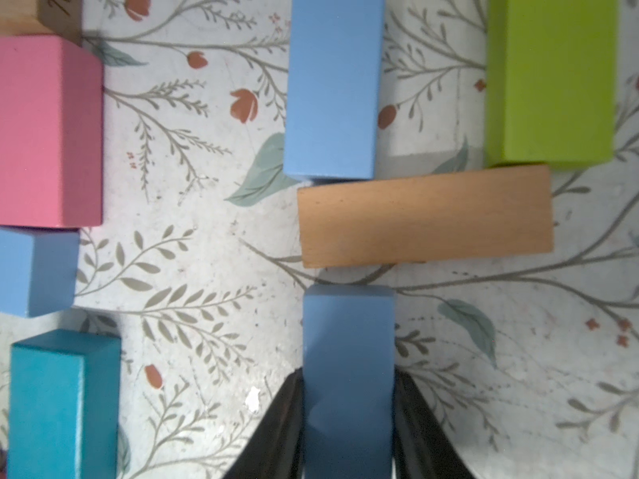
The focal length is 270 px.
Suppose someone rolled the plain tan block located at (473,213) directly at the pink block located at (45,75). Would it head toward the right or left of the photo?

left

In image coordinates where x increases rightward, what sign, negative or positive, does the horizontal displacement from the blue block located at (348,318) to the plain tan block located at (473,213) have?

positive

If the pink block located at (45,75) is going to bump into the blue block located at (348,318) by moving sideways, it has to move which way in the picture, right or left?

right

